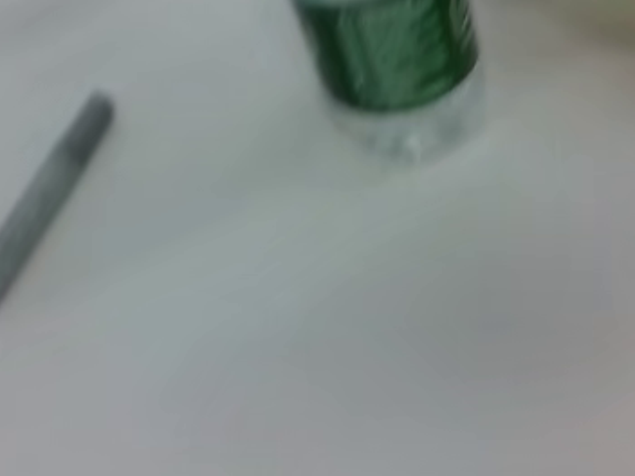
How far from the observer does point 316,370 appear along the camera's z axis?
0.353m

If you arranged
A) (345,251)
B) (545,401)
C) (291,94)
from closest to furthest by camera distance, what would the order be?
(545,401) < (345,251) < (291,94)

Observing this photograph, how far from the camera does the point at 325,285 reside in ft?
1.227

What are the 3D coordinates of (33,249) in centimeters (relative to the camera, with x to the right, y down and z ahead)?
(-10.9, 0.5, 41.6)

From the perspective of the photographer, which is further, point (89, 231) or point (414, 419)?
point (89, 231)

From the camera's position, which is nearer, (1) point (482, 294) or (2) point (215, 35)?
(1) point (482, 294)

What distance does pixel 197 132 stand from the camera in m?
0.439

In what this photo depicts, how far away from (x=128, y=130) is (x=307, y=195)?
9.4 cm

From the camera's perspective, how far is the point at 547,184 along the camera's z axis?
378mm

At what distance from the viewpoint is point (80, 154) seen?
17.02 inches

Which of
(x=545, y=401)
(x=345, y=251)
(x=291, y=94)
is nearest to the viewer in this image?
(x=545, y=401)

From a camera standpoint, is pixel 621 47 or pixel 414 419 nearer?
pixel 414 419

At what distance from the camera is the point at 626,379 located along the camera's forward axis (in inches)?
12.84

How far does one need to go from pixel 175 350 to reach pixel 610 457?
14.3cm

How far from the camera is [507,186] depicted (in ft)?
1.254

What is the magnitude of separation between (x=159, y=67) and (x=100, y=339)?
0.468ft

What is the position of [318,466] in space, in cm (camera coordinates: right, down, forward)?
(0.0, 6.8, 33.2)

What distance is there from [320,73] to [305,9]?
33 millimetres

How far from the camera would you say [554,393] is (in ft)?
1.078

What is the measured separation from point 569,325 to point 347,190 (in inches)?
3.84

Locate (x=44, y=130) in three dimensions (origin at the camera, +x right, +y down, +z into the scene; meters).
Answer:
(-0.118, -0.046, 0.463)

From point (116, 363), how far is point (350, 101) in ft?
0.397

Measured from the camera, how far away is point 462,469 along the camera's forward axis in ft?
1.053
